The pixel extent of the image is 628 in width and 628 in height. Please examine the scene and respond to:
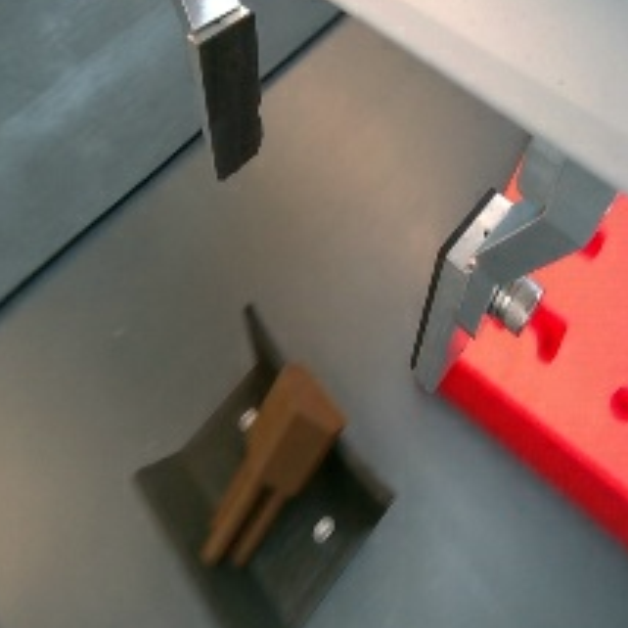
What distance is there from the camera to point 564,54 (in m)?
0.06

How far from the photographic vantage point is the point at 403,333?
351 millimetres

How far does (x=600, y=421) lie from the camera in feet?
0.91

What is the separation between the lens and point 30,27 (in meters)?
0.34

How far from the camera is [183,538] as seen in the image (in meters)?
0.27

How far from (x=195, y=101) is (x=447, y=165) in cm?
22.5

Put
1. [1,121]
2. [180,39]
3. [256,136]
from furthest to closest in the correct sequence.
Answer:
[180,39]
[1,121]
[256,136]

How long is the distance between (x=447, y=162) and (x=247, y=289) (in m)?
0.19

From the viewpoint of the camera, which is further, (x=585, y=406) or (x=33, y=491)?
(x=33, y=491)

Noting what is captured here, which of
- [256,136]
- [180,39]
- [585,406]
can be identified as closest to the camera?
[256,136]

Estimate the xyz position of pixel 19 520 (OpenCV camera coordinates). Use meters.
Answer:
(-0.203, 0.107, 0.305)

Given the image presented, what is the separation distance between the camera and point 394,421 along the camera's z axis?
0.33 meters

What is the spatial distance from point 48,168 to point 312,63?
0.804 ft

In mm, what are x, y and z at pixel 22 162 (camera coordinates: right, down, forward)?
(-227, -88, 349)

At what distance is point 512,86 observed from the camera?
0.231ft

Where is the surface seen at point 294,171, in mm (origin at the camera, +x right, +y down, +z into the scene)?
(-17, -93, 401)

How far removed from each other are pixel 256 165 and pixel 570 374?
27.2 centimetres

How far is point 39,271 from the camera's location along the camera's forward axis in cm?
36.9

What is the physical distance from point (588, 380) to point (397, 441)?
0.405 ft

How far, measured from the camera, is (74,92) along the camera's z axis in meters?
0.36

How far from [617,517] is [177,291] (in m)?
0.33

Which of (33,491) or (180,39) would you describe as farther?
(180,39)

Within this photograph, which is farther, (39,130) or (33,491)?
(39,130)
